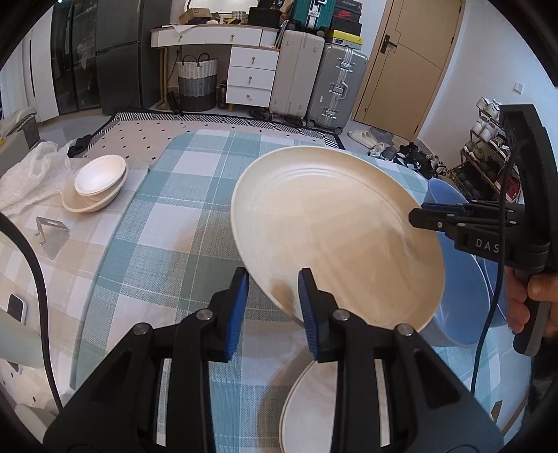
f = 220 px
1. does point x=399, y=150 exceed 1000 mm in distance from the camera
Return a boolean.
true
2. Estimate how far from the lens the large cream round plate near x=334, y=237 is. (in millimetres)
The large cream round plate near x=334, y=237 sits about 203 mm away.
3. Depth estimate for point x=157, y=205, please. (in millimetres)
The camera is 348 mm from point x=157, y=205.
